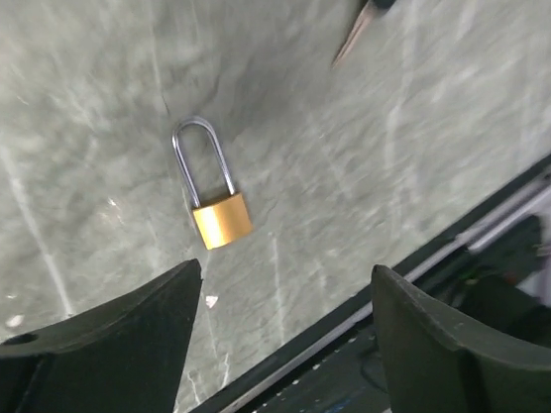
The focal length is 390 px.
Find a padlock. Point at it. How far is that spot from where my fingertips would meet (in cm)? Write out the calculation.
Where the fingertips would meet: at (285, 270), depth ≈ 14.9 cm
Padlock: at (224, 222), depth ≈ 22.3 cm
Forward = object depth − fingertip depth = 22.3 − 14.9 = 7.4 cm
Right of the fingertips ≈ -3.8 cm
Down from the fingertips ≈ -1.9 cm
Straight-line distance = √(forward² + right² + down²) = √(7.4² + (-3.8)² + (-1.9)²) = 8.5 cm
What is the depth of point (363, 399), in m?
0.363
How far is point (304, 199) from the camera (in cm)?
25.6
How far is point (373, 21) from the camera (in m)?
0.229
